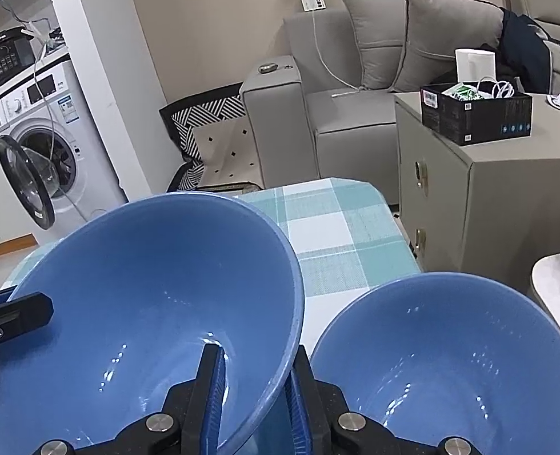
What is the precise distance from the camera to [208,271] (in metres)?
0.186

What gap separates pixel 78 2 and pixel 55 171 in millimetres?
711

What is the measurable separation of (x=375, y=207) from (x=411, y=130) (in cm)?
34.7

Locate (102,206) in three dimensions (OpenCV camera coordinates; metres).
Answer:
(-0.784, -0.112, 1.419)

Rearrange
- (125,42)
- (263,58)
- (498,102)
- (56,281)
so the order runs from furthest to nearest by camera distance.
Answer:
1. (263,58)
2. (125,42)
3. (498,102)
4. (56,281)

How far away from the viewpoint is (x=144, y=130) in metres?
1.446

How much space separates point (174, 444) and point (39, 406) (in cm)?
12.7

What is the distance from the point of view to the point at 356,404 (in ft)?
0.664

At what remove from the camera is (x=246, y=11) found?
1466mm

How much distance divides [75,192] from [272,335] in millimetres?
1544

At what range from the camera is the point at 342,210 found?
18.72 inches

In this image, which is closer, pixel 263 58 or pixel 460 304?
pixel 460 304

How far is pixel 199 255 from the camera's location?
0.188m

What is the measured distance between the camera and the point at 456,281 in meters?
0.221

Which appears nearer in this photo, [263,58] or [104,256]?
[104,256]

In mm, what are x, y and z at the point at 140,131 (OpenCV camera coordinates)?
(-593, -429, 1396)

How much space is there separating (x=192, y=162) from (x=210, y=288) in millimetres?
1789

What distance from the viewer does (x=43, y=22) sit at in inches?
47.81

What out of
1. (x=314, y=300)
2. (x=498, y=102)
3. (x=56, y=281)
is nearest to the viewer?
(x=56, y=281)

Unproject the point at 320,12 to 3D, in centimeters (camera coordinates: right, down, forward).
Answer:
(19.7, -97.7, 136.1)

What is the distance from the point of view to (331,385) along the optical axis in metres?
0.090

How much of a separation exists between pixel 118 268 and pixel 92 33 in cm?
131.4

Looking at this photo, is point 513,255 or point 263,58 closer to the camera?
point 513,255
